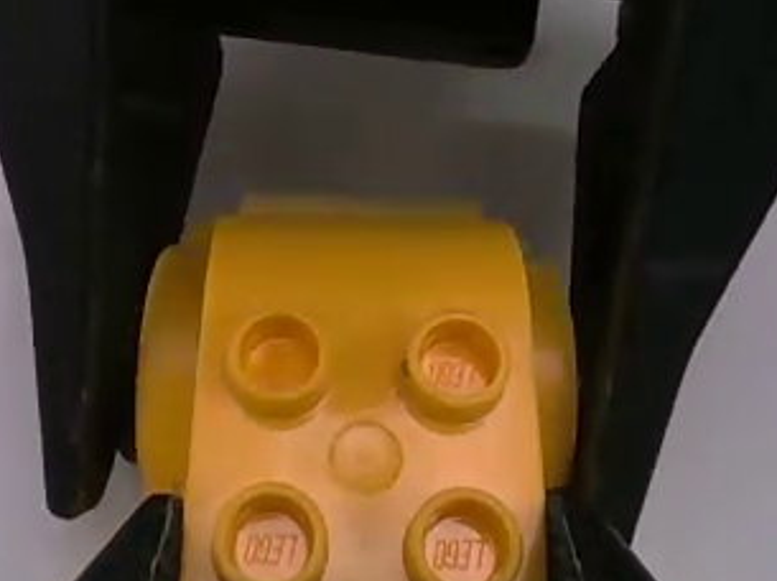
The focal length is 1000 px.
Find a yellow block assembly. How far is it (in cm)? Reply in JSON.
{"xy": [350, 373], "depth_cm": 9.2}
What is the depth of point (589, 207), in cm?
14.2
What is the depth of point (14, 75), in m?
0.11
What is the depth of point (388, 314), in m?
0.10
